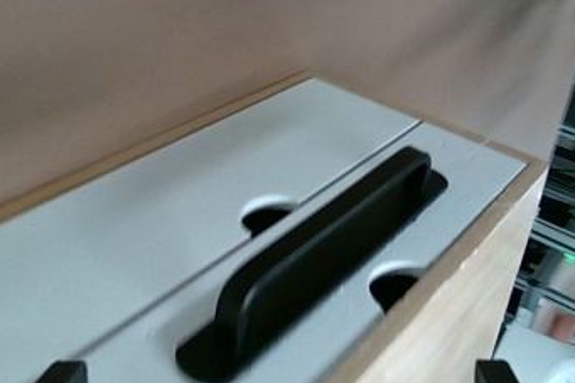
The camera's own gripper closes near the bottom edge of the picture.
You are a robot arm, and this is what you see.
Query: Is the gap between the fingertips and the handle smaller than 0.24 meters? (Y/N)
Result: Y
